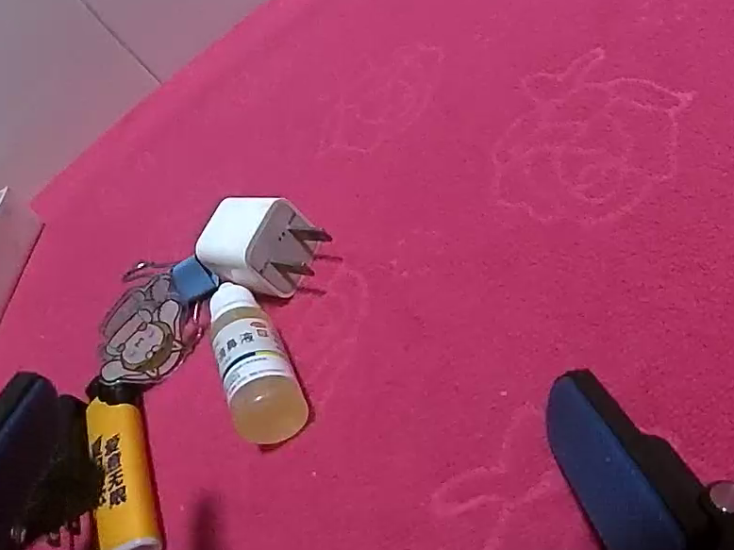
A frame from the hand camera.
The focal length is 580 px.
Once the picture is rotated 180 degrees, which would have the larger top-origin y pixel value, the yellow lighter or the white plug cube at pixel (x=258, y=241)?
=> The white plug cube.
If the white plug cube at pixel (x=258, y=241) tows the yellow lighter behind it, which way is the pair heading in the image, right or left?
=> Right.
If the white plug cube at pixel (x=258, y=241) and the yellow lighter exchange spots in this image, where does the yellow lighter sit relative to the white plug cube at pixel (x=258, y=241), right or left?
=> Right.
